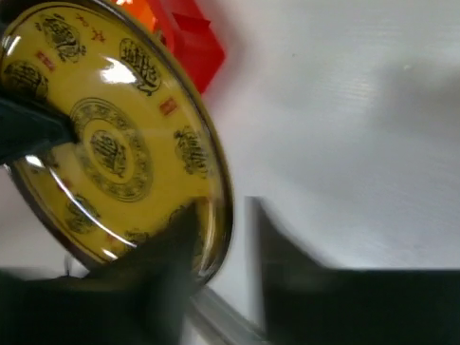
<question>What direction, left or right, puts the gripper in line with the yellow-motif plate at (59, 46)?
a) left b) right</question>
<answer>a) left</answer>
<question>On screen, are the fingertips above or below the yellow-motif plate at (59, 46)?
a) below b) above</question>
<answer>a) below</answer>
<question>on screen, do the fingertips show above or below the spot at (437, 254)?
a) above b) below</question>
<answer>a) above</answer>
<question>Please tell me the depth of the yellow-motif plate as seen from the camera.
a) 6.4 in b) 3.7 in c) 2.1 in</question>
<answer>a) 6.4 in</answer>
